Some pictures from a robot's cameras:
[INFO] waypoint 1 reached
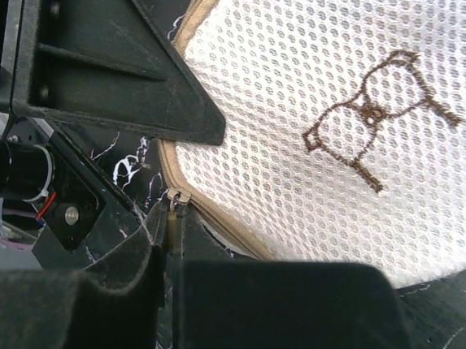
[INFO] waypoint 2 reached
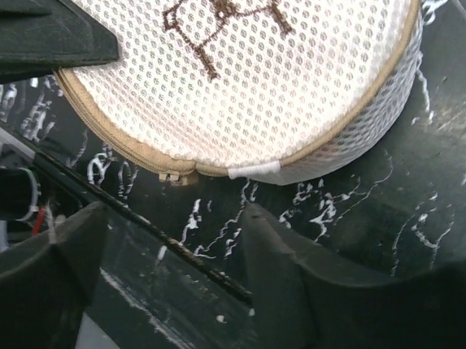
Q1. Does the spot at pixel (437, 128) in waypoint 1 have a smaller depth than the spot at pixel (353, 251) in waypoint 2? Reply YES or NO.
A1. YES.

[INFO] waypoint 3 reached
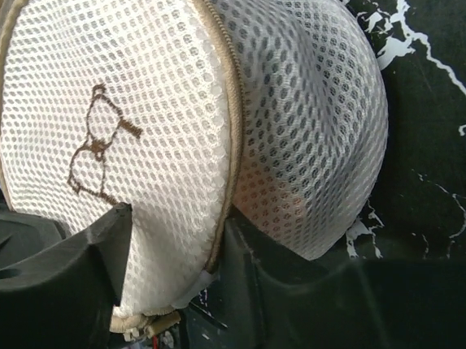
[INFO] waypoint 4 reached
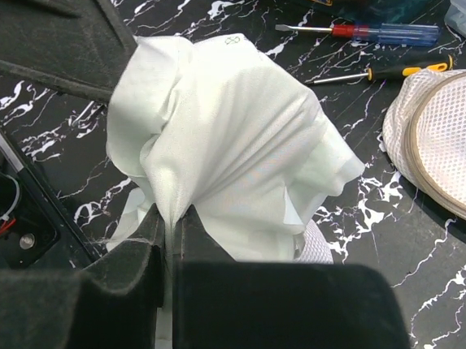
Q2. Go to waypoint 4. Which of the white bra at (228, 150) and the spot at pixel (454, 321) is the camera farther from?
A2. The spot at pixel (454, 321).

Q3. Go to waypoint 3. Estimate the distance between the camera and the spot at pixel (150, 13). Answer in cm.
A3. 11.4 cm.

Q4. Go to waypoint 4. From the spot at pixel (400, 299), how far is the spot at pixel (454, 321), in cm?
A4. 4.4 cm.

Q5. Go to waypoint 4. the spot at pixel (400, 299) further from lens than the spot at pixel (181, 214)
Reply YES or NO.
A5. YES.

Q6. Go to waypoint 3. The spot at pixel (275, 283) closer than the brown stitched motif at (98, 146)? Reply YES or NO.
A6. YES.

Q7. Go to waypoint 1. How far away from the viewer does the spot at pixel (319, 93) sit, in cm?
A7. 14.3 cm.

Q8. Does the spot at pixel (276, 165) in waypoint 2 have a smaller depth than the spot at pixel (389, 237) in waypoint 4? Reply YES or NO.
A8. YES.

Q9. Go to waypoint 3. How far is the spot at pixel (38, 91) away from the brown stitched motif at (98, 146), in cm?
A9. 4.6 cm.

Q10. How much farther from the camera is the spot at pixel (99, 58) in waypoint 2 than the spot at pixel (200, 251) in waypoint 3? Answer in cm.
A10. 3.6 cm.

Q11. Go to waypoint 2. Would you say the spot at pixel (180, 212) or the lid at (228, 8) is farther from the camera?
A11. The spot at pixel (180, 212).

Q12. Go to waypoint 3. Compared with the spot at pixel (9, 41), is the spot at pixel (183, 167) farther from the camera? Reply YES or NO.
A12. NO.

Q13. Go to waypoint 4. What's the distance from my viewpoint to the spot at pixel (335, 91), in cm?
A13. 44.5 cm.

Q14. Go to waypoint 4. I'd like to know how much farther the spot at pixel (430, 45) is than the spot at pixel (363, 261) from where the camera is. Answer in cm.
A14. 9.0 cm.

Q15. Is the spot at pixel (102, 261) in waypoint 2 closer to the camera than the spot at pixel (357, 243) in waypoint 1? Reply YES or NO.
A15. NO.

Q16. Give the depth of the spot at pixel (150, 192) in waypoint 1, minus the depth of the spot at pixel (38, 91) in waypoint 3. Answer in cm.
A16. 17.0 cm.

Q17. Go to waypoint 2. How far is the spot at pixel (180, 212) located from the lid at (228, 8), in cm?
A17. 18.7 cm.

